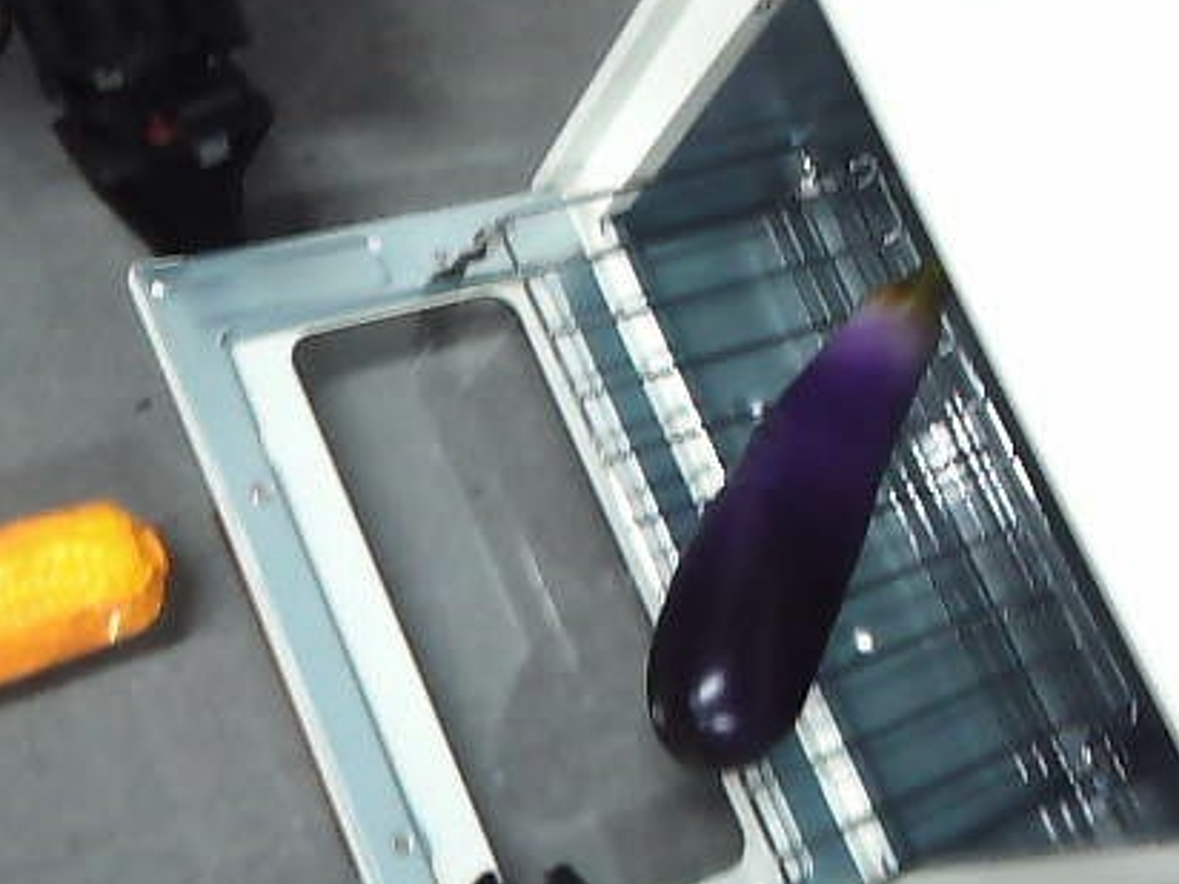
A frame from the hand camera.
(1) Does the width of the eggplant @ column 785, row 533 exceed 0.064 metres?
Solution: No
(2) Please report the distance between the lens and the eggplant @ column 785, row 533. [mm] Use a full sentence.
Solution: In this image, the depth of the eggplant @ column 785, row 533 is roughly 381 millimetres.
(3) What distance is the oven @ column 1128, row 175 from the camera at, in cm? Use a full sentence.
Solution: In this image, the depth of the oven @ column 1128, row 175 is roughly 34.1 centimetres.
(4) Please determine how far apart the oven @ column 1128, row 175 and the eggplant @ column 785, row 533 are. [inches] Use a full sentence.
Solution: The estimated distance from the eggplant @ column 785, row 533 to the oven @ column 1128, row 175 is 5.1 inches.
